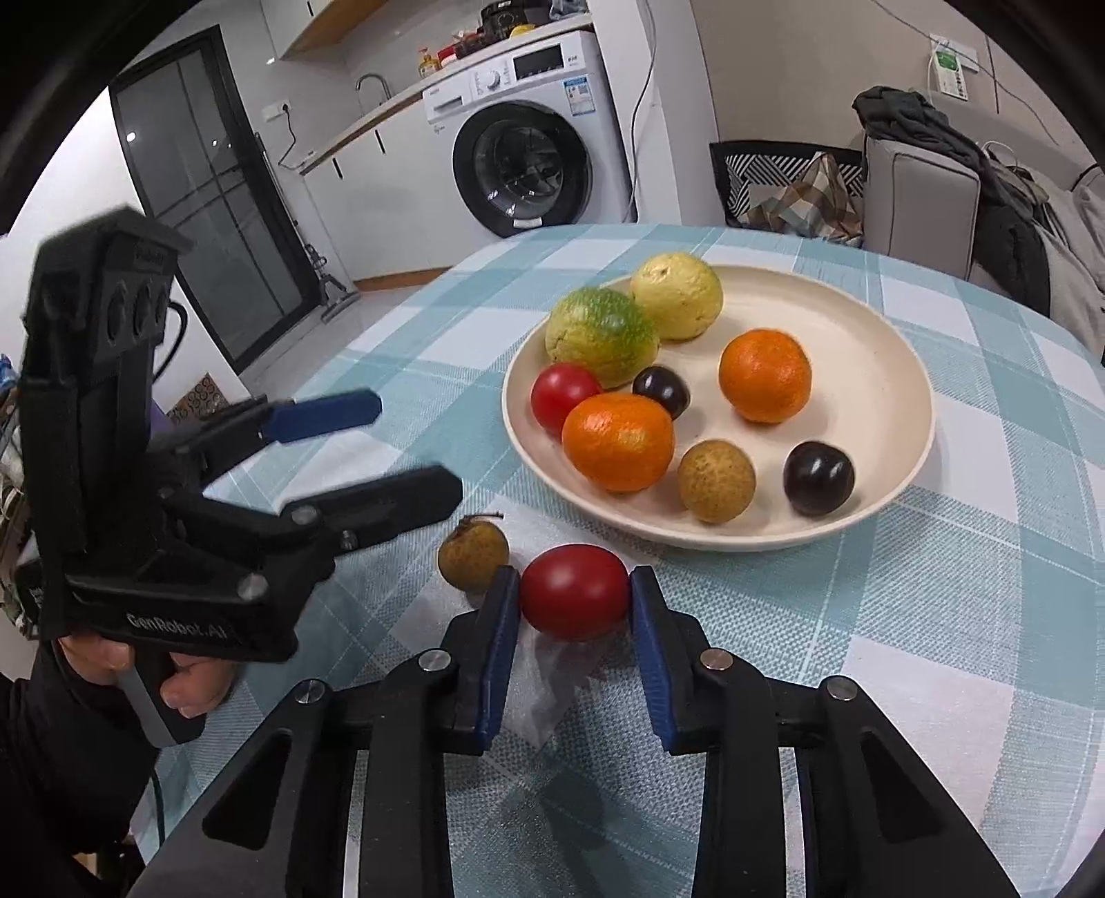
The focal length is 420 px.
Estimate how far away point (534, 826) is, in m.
0.093
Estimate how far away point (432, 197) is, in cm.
127.4
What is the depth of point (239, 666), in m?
0.147
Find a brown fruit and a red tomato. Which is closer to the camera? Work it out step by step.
Brown fruit: at (469, 556), depth ≈ 13.7 cm
Red tomato: at (573, 587), depth ≈ 10.9 cm
Depths: 10.9 < 13.7
Answer: red tomato
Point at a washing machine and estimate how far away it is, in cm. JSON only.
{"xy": [558, 113], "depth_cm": 78.7}
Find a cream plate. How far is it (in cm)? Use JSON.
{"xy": [869, 407], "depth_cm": 15.7}
